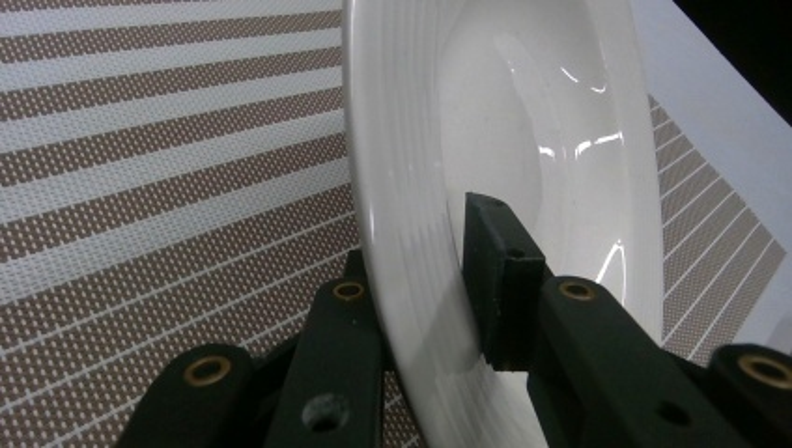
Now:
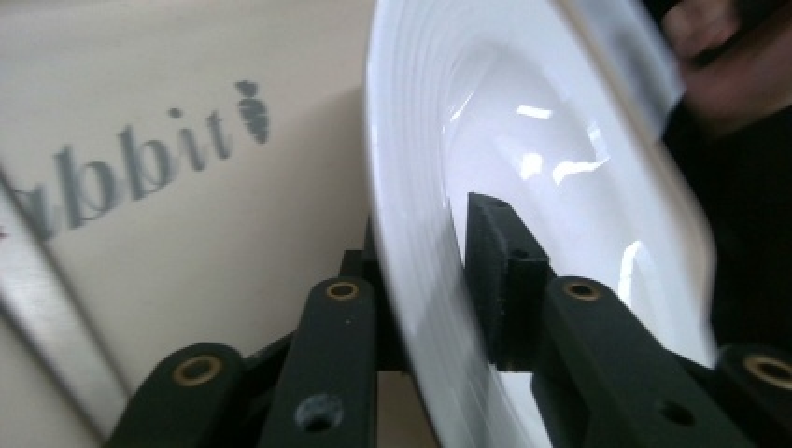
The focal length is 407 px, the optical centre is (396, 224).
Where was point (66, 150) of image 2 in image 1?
out of view
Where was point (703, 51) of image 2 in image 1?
out of view
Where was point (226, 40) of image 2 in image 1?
out of view
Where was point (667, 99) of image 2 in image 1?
out of view
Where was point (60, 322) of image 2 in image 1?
out of view
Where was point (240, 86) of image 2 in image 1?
out of view
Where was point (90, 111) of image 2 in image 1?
out of view
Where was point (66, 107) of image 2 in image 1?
out of view
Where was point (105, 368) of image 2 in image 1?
out of view
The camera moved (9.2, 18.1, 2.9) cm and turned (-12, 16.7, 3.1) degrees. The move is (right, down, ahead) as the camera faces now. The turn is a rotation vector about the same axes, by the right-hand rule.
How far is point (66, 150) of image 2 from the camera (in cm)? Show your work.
Same point in image 1: out of view, so can't triangulate
Depth by eye ≈ 8.9 cm
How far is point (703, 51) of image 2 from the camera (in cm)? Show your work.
Same point in image 1: out of view, so can't triangulate
Depth by eye ≈ 31.2 cm
